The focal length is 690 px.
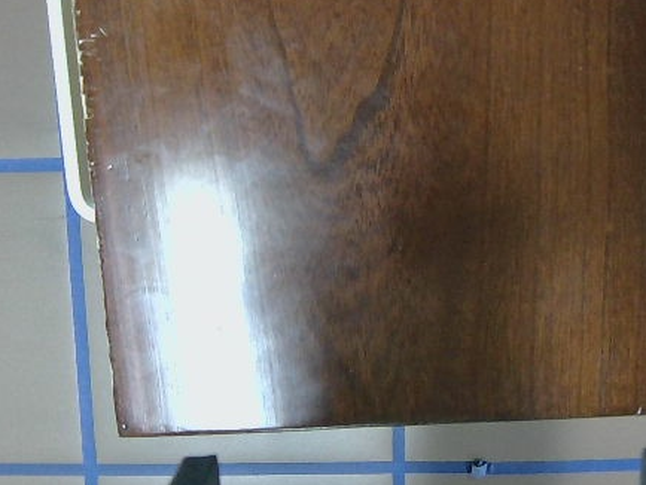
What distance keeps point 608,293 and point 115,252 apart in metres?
0.215

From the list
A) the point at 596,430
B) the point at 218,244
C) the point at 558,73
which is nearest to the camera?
the point at 558,73

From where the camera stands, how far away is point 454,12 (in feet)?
0.917

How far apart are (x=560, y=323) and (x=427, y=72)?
4.88 inches

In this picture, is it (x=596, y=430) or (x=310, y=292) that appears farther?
(x=596, y=430)

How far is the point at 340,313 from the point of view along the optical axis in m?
0.304

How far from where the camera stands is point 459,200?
0.959 feet

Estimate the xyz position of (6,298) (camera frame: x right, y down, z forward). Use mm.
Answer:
(-240, 42, 545)

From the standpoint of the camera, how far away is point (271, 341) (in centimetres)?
30.9

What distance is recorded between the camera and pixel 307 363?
0.309m

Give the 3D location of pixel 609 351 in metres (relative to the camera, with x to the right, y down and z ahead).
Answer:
(0.127, 0.049, 0.300)

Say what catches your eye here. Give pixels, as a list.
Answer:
- pale handle (57, 54)

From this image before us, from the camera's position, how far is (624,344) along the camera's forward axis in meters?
0.299

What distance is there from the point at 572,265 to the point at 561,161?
1.80 inches

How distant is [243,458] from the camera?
549mm

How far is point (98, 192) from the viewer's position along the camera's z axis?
0.303m

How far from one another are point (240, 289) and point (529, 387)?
13.5cm

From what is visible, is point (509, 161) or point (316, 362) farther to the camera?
point (316, 362)
